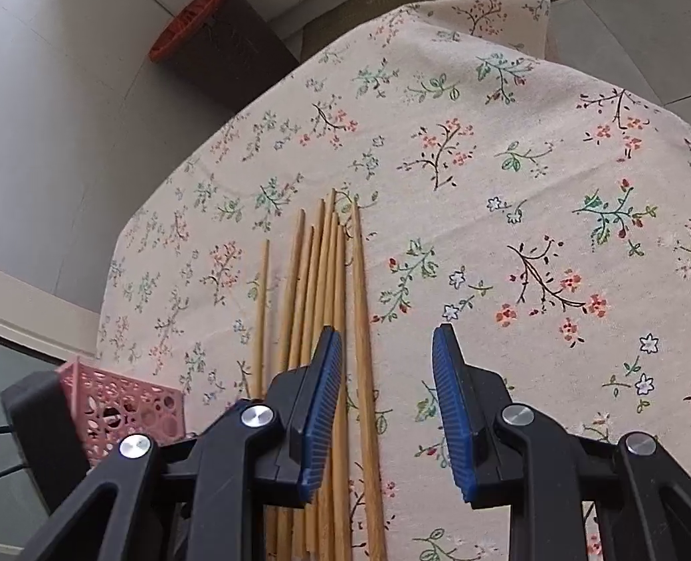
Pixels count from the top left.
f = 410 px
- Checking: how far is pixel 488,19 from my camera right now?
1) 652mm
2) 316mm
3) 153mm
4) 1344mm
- 2)
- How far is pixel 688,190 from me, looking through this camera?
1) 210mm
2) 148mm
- 2)
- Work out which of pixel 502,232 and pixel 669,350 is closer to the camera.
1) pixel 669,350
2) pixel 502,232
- 1)
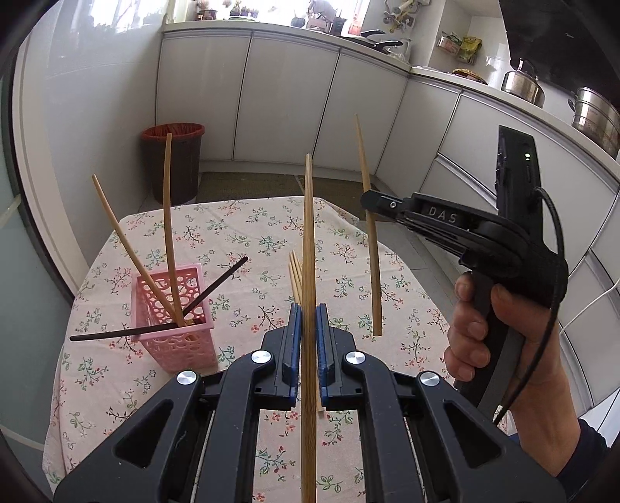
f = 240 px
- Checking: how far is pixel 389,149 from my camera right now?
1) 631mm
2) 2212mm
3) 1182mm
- 3)
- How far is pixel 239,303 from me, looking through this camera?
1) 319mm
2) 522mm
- 1)
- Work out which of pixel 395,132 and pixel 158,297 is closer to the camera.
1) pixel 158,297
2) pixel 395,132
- 1)
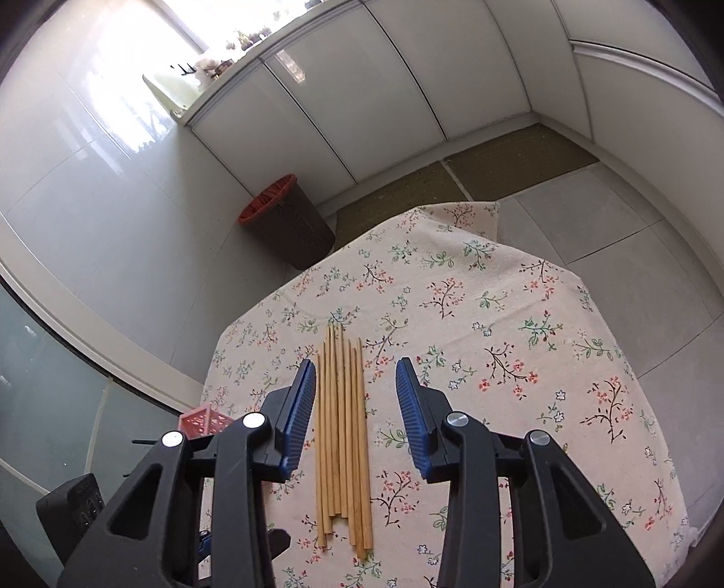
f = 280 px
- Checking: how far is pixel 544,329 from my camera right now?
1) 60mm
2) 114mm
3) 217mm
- 3)
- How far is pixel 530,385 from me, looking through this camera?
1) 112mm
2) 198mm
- 2)
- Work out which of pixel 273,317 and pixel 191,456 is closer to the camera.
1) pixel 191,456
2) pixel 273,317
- 1)
